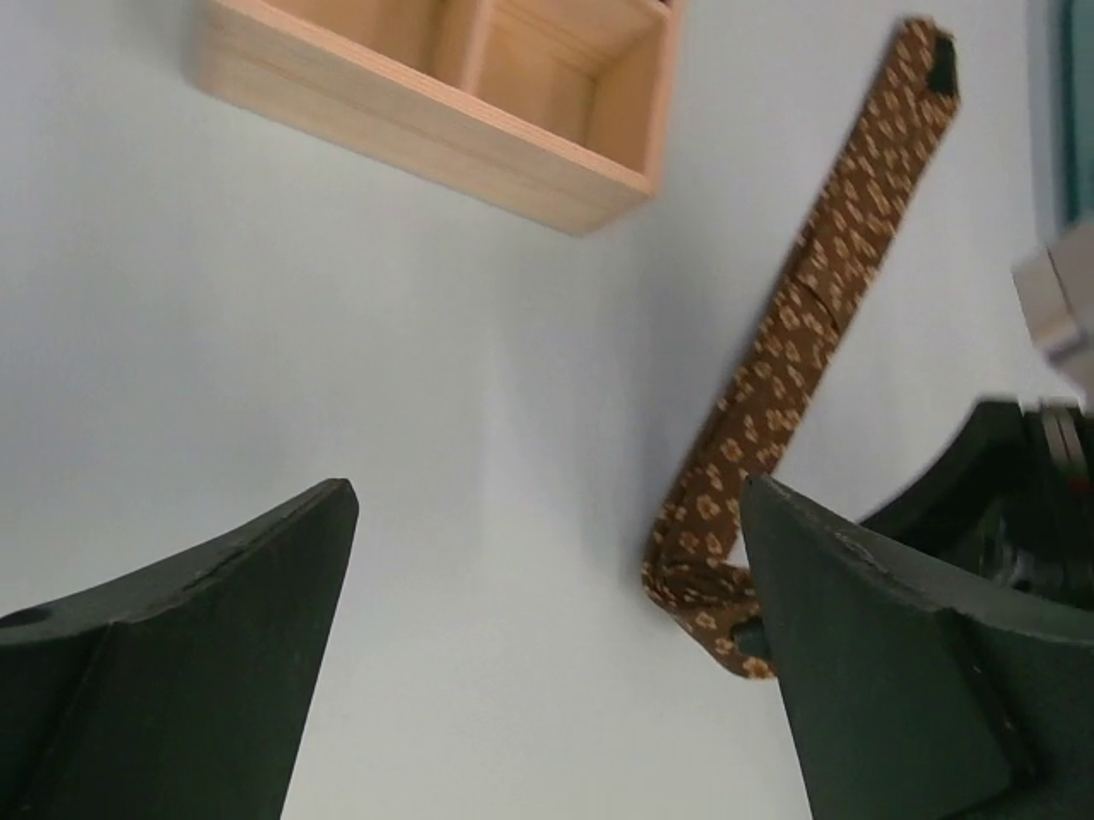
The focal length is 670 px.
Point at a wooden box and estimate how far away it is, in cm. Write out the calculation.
Position in the image: (412, 128)
Opposite edges: (264, 117), (667, 117)
Span in pixels = 667 - 264 = 403 px
Real span ~ 14.9 cm
Distance = focal length * real span / span in pixels = 670 * 14.9 / 403 = 24.8 cm
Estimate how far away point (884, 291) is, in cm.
40.3
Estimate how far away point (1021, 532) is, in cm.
18.5
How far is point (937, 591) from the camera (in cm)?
8.4
